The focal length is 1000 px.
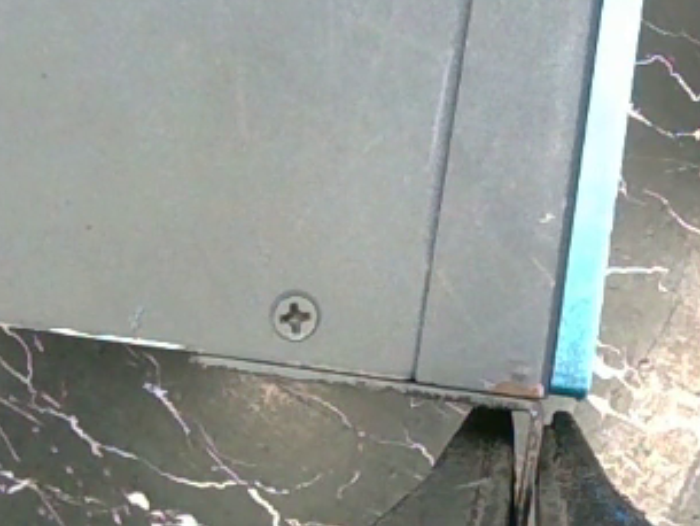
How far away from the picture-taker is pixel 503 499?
10.8 cm

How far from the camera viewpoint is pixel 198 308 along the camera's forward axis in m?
0.12

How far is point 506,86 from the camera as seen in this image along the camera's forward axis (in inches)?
4.55

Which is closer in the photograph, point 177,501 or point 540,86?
point 540,86

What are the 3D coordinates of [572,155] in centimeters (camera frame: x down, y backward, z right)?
(-1.3, -11.4, 2.6)

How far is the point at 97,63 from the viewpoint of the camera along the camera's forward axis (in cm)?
12.4

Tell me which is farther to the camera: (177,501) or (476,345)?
(177,501)

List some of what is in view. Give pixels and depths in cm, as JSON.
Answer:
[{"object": "switch", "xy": [42, 19], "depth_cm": 12.6}]

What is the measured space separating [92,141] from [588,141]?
0.06m

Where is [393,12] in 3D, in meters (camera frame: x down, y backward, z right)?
(-0.029, -0.119, 0.006)

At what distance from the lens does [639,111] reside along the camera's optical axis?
439 mm

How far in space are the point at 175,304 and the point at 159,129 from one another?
20 mm

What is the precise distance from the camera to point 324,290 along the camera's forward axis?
117 mm

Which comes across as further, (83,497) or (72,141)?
(83,497)

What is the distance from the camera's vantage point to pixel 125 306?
0.12 meters

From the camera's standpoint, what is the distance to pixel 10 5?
0.415 feet

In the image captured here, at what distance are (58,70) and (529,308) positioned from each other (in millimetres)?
62
